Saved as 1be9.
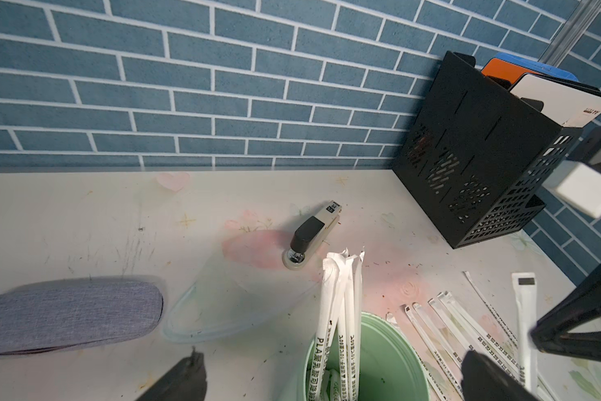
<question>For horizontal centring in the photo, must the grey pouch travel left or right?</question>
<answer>right</answer>
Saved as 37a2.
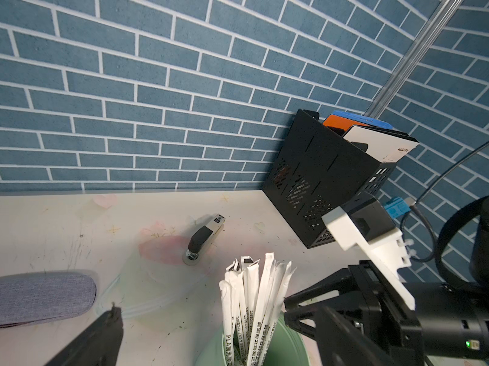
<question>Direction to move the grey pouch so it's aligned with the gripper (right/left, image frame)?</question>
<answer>right</answer>
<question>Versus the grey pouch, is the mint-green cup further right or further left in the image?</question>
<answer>right</answer>
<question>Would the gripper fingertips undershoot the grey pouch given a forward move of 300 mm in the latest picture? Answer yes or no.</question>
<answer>no</answer>
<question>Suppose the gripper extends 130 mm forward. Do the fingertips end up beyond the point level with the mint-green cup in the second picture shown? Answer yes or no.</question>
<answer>yes</answer>
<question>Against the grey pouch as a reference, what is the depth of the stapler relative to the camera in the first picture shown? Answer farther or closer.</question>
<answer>farther</answer>
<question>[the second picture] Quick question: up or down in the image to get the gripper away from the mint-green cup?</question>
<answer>up</answer>
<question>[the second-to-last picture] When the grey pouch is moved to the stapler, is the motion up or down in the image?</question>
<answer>up</answer>
